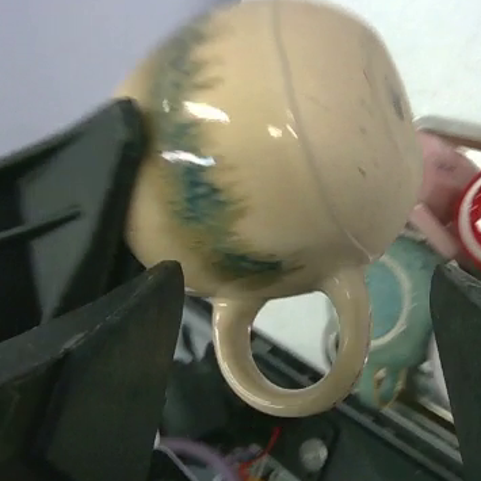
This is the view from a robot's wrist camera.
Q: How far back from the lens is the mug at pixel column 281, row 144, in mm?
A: Somewhere near 142 mm.
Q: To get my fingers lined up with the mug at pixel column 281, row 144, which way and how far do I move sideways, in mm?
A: From here, 7 mm to the left.
